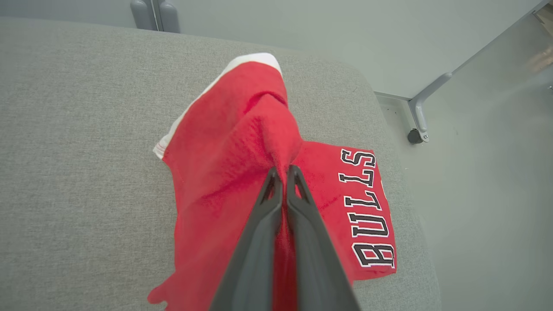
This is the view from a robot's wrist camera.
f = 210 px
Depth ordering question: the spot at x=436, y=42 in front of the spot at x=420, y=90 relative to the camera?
Yes.

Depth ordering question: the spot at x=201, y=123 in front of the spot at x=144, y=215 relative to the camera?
Yes.

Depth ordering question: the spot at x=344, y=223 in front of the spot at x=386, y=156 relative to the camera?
Yes.

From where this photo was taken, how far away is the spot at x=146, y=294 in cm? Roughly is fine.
About 19 cm.

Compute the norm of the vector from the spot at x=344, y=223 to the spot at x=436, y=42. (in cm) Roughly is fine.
About 80 cm.

